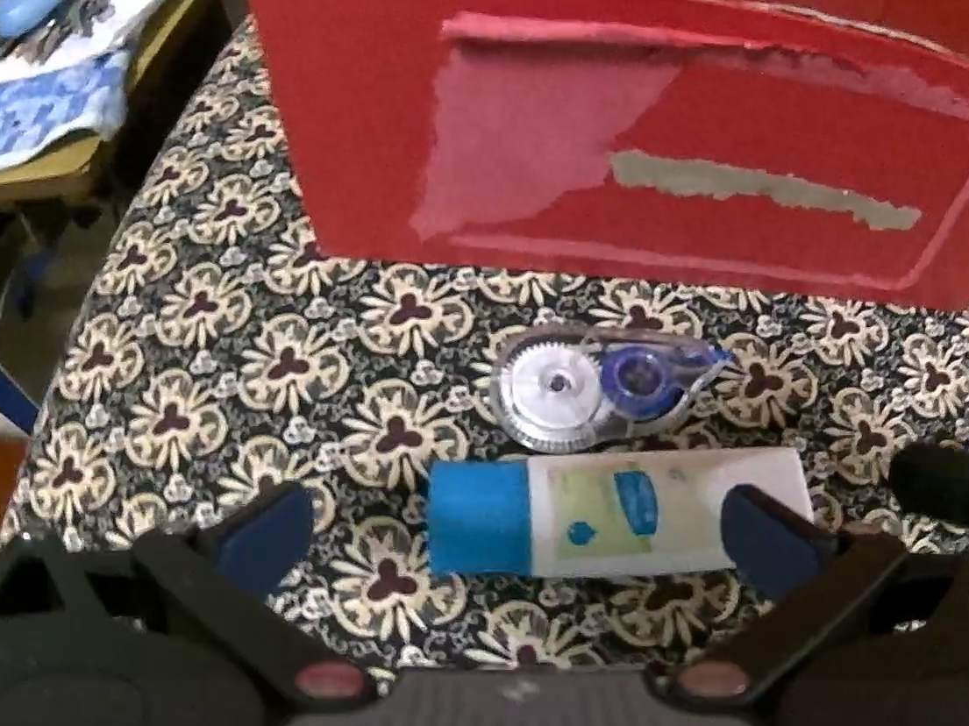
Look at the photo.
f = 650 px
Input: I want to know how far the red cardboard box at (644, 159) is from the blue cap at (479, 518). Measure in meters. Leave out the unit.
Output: 0.12
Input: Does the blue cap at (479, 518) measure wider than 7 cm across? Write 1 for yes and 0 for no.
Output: 0
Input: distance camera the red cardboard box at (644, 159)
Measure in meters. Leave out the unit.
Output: 0.20
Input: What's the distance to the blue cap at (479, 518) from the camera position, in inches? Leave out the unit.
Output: 7
